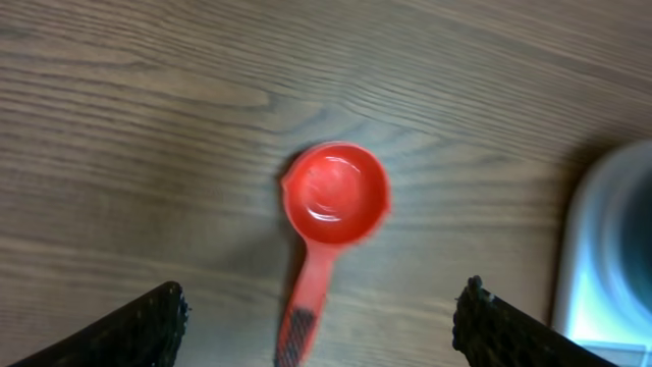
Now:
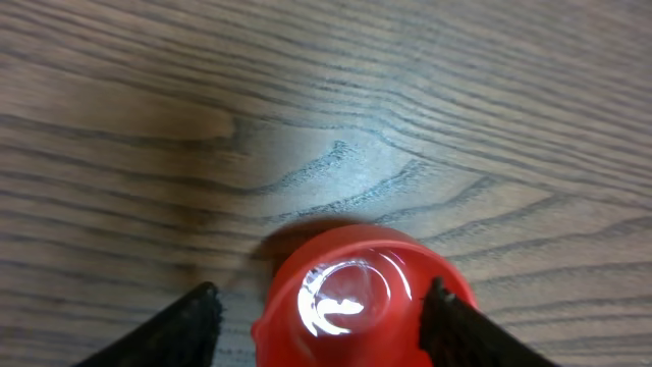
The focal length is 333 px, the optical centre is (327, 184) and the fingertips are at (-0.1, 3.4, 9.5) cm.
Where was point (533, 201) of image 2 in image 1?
[431, 143]
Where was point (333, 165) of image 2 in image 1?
[321, 121]
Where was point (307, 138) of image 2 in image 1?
[306, 106]
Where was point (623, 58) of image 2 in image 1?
[480, 66]
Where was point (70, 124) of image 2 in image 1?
[190, 97]
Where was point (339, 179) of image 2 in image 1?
[324, 128]
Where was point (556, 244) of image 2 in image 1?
[447, 168]
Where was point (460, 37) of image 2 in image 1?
[388, 55]
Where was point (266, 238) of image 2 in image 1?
[286, 157]
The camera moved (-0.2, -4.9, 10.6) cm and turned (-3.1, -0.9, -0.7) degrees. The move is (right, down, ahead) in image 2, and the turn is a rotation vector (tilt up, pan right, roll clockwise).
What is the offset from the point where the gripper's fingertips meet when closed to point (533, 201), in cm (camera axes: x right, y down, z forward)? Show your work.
Match in image 1: (431, 143)
Lens distortion: small
With the camera's turn undone = (431, 143) rotated by (3.1, 0.9, 0.7) degrees = (438, 126)
Shift in x = 438 − 533 = -95 px
Pixels from centre = 438 − 327 = 111 px
Depth = (focal length × move right − pixels from centre × move ahead) / shift = (333 × (-0.2) − 111 × 10.6) / (-95) = (-66.6 − 1176.6) / (-95) = -1243.2 / (-95) = 13.1 cm
Right of the camera = (x − centre x) × depth / focal length = (533 − 327) × 13.1 / 333 = 8.1 cm
Down from the camera = (y − centre y) × depth / focal length = (201 − 184) × 13.1 / 333 = 0.7 cm
Offset = (right, down, depth) − fingertips = (8.1, 0.7, 13.1) − (-0.1, 3.4, 9.5) = (8.2, -2.7, 3.6) cm
Would the fingertips close on that exact spot? no
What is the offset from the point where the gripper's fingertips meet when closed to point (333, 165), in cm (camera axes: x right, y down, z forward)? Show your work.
Match in image 1: (321, 121)
Lens distortion: small
With the camera's turn undone = (321, 121) rotated by (3.1, 0.9, 0.7) degrees = (327, 102)
Shift in y = 102 − 165 = -63 px
Pixels from centre = 102 − 184 = -82 px
Depth = (focal length × move down − pixels from centre × move ahead) / shift = (333 × (-4.9) − (-82) × 10.6) / (-63) = (-1631.7 − (-869.2)) / (-63) = -762.5 / (-63) = 12.1 cm
Right of the camera = (x − centre x) × depth / focal length = (333 − 327) × 12.1 / 333 = 0.2 cm
Down from the camera = (y − centre y) × depth / focal length = (165 − 184) × 12.1 / 333 = -0.7 cm
Offset = (right, down, depth) − fingertips = (0.2, -0.7, 12.1) − (-0.1, 3.4, 9.5) = (0.3, -4.1, 2.6) cm
Would the fingertips close on that exact spot? no
